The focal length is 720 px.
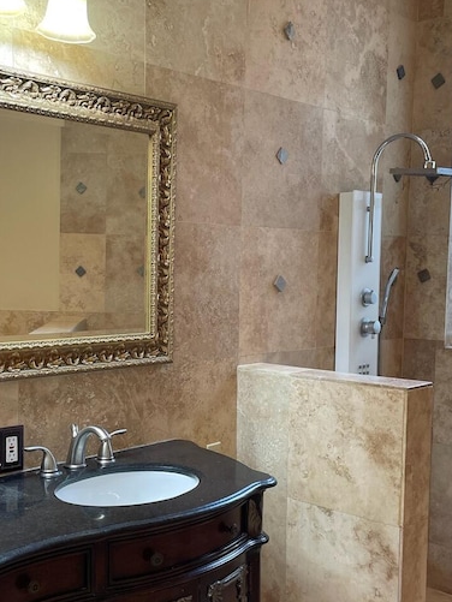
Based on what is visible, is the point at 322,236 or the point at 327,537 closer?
the point at 327,537

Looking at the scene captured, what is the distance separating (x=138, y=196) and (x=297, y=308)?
91 centimetres

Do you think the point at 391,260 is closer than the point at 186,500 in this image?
No

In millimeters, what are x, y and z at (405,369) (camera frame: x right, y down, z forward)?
(868, 336, 3556)

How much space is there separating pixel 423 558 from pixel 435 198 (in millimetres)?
1787

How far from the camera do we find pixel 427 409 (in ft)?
7.34

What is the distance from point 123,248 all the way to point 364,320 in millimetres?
1290

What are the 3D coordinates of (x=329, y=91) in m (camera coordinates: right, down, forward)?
(0.42, -0.85, 3.03)

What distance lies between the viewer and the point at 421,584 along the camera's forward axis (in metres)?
2.30

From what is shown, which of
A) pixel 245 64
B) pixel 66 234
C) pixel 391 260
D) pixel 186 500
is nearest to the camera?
pixel 186 500

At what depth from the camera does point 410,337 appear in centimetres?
355

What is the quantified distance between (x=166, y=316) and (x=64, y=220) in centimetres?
48

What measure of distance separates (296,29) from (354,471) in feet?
5.51

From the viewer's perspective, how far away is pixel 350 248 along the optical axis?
10.0 feet

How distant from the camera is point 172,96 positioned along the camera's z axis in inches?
94.0

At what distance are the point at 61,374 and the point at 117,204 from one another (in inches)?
21.8

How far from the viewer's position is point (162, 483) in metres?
2.05

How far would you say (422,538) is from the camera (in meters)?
2.27

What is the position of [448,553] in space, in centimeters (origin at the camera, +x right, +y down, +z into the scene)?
(104, 118, 339)

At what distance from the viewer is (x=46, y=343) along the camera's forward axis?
6.63 feet

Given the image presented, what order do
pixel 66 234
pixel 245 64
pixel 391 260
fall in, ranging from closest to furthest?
1. pixel 66 234
2. pixel 245 64
3. pixel 391 260

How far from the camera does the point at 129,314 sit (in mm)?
2265

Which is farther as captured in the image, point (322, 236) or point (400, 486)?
point (322, 236)
